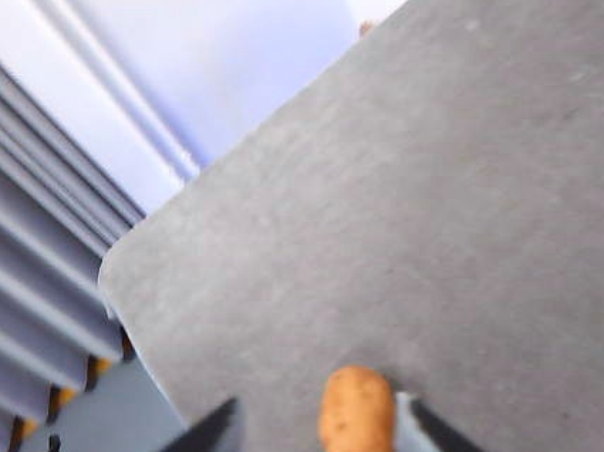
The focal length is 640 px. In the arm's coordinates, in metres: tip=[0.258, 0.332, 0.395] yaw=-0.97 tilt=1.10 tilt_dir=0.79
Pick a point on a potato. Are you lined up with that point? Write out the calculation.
Potato: pixel (358, 420)
Where the gripper would land if lowered vertically: below the picture
Error right in the picture ≈ -0.090 m
Error up in the picture ≈ 0.175 m
Picture right, in the arm's axes = (cos(yaw), sin(yaw)) = (cos(-0.97), sin(-0.97)) = (0.565, -0.825)
Picture up, in the arm's axes = (-sin(yaw), cos(yaw)) = (0.825, 0.565)
Move = error right × picture right + error up × picture up = -0.090 × (0.565, -0.825) + 0.175 × (0.825, 0.565) = (0.094, 0.173) m
Target = tip + move = (0.258, 0.332) + (0.094, 0.173) = (0.352, 0.505) m
Distance to move = √(0.094² + 0.173²) = 0.197 m
Lined up (within 0.02 m)? 0.197 ≥ 0.02, so no
